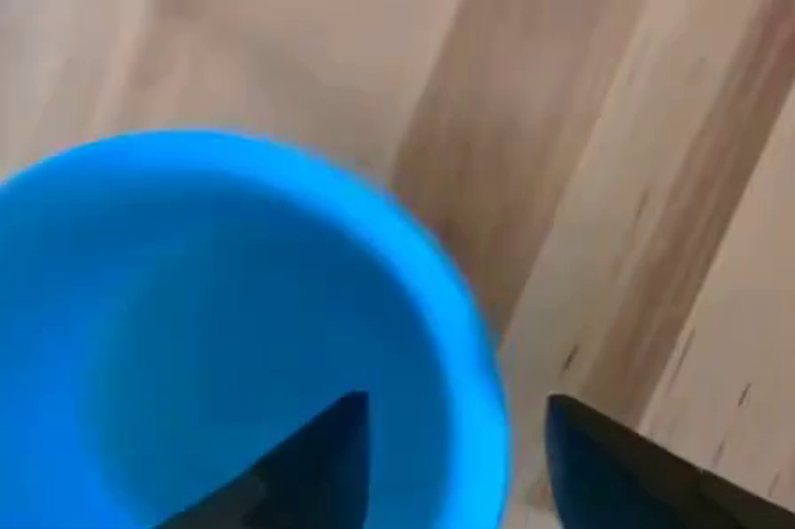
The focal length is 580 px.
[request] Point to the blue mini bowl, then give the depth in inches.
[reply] (164, 355), 6.0in
